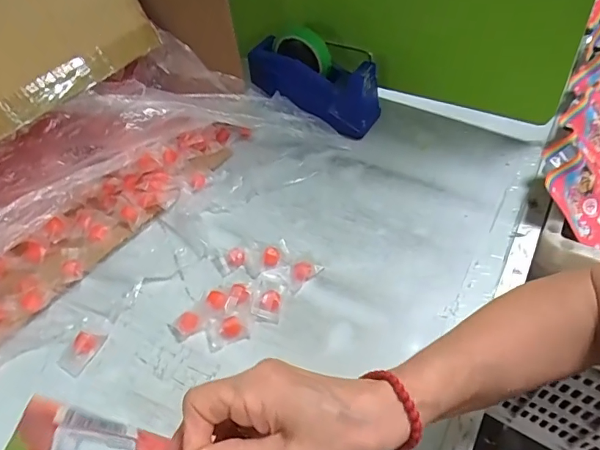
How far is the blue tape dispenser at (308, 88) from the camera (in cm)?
66.8
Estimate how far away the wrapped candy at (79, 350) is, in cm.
48.4
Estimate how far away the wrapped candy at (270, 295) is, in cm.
50.6
